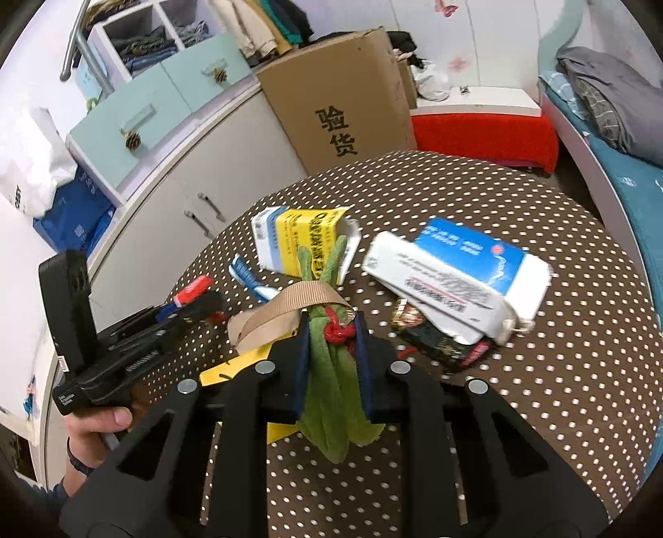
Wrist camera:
[INFO] direct distance the surface at column 144, row 121–the surface at column 133, row 305: 528 mm
[INFO] d_depth(the surface at column 144, row 121, the surface at column 350, row 361): 417 mm
[INFO] the surface at column 548, row 307 ↔ the surface at column 513, row 277 distance: 40 mm
[INFO] the surface at column 392, row 240-the surface at column 282, row 38 closer to camera: the surface at column 392, row 240
[INFO] the surface at column 513, row 277 range from camera: 146 mm
[INFO] farther one between the surface at column 548, row 307 and the surface at column 133, row 305: the surface at column 133, row 305
